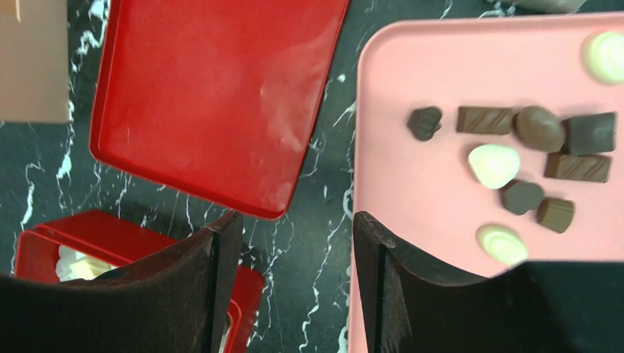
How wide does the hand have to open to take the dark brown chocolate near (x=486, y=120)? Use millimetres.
Around 20 mm.
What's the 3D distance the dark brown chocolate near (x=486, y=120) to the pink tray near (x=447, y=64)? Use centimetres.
Around 5.2 cm.
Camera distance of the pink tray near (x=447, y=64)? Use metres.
Around 0.242 m.
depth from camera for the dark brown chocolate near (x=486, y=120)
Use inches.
Around 9.0 in.
